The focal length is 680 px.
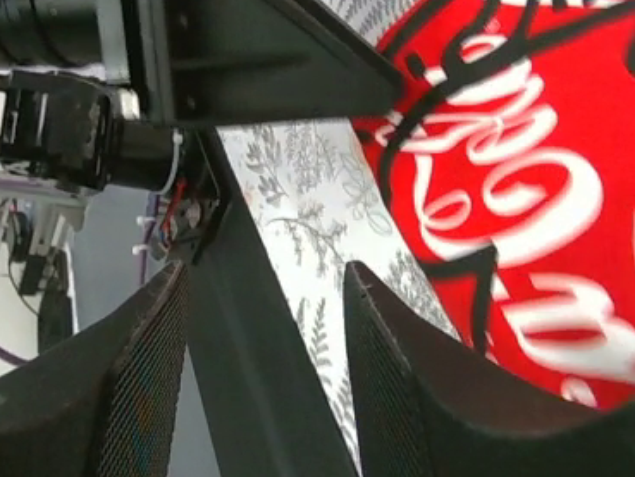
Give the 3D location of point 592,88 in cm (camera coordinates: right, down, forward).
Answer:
(8.0, -4.4, 20.0)

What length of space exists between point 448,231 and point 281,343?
168 millimetres

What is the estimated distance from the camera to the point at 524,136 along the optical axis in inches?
8.68

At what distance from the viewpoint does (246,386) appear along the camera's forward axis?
41.7 centimetres

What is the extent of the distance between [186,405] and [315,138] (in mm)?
229

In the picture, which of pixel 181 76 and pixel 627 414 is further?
pixel 181 76

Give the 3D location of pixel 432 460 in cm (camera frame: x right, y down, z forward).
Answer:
(1.1, 2.1, 6.8)

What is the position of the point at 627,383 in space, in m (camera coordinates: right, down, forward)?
(0.079, 0.037, 0.181)

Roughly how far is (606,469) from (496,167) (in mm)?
197

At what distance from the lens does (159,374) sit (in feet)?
0.35

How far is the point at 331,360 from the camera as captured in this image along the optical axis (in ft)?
1.12

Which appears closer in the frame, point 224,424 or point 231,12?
point 231,12

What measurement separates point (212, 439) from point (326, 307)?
0.506 ft

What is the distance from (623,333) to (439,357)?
109mm

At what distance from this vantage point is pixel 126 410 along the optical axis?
0.282ft

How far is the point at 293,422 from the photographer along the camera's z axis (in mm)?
366

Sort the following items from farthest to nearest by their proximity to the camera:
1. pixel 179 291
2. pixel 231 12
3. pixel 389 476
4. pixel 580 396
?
pixel 231 12 > pixel 580 396 > pixel 179 291 > pixel 389 476

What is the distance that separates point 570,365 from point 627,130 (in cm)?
6.7

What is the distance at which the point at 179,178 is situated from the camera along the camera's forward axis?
0.54m

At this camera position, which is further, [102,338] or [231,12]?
[231,12]

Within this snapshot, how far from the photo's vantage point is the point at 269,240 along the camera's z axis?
41.4 cm

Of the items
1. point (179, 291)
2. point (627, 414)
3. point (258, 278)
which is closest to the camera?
point (627, 414)

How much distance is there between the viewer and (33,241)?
1.04 metres
